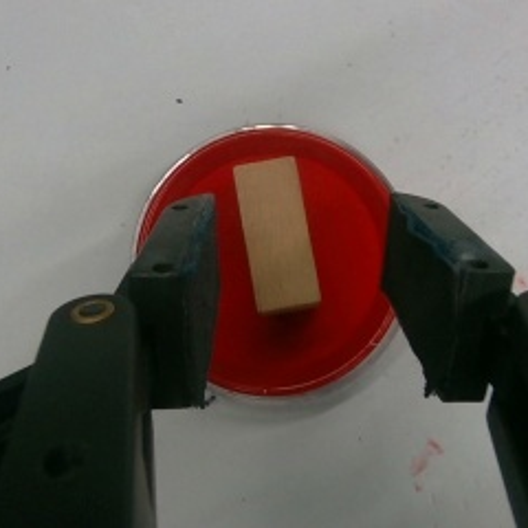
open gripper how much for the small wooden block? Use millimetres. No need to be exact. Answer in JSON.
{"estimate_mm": 16}
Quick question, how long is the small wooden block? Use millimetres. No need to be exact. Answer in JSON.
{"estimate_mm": 40}
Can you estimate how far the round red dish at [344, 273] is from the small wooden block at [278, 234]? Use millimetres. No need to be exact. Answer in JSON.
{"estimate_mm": 25}
